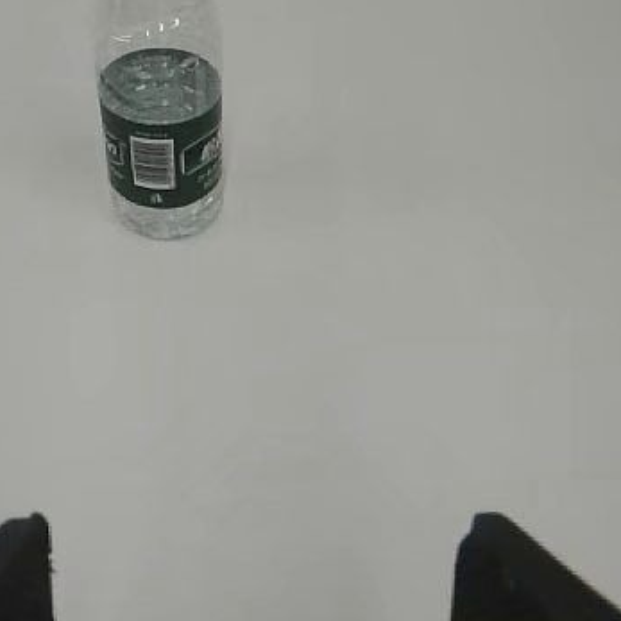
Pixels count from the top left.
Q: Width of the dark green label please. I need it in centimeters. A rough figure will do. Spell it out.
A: Six centimetres
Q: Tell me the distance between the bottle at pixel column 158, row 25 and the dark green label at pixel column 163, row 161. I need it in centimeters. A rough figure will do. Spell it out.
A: Six centimetres
